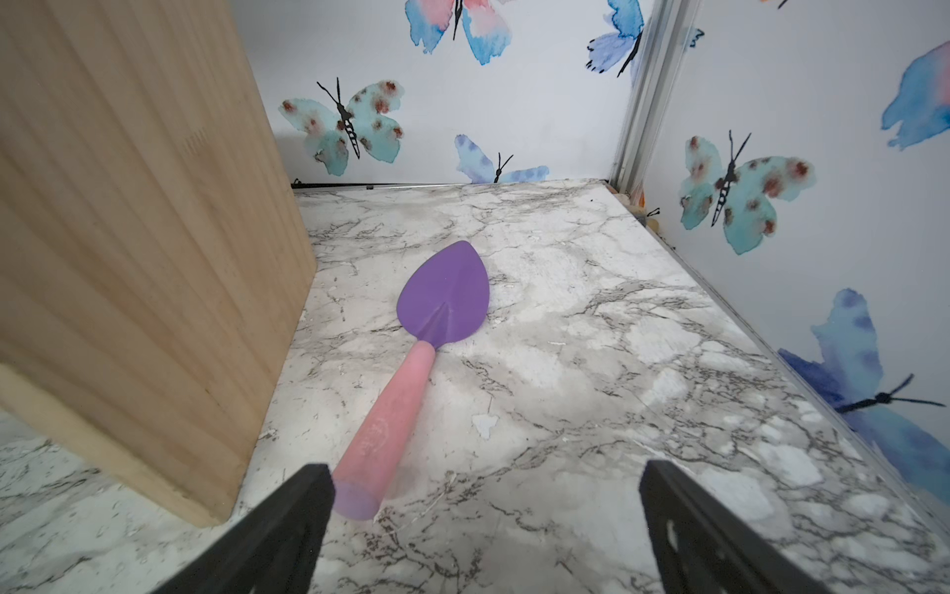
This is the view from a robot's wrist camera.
1. To focus on the pink handle instead of the purple trowel, should a photographer set the lens nearer or farther?
nearer
2. If the camera may only move in a straight line, which of the purple trowel or the pink handle is the longer trip to bump?
the purple trowel
